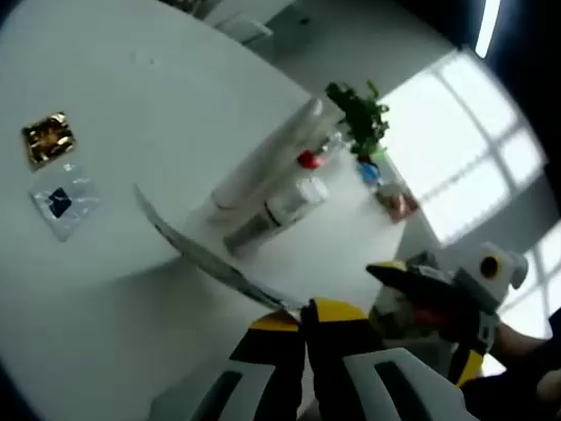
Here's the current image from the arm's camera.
The range from the camera to the green plant at pixel (358, 117) is 2.7 feet.
The distance between the lens and the bottles at pixel (275, 209) is 0.7 feet.
Looking through the camera, the spot at (388, 120) is about 6.9 feet away.
Of the table at pixel (151, 84) and the spot at (477, 233), nearest the camera position is the table at pixel (151, 84).
The z-distance from the camera to the spot at (422, 221) is 6.5 feet.
The estimated depth of the spot at (305, 207) from the camera is 0.7 feet.
Measured point to point, the table at pixel (151, 84) and the spot at (423, 233) are 8.1 feet apart.
The distance between the lens and the spot at (435, 231) is 6.4 feet.
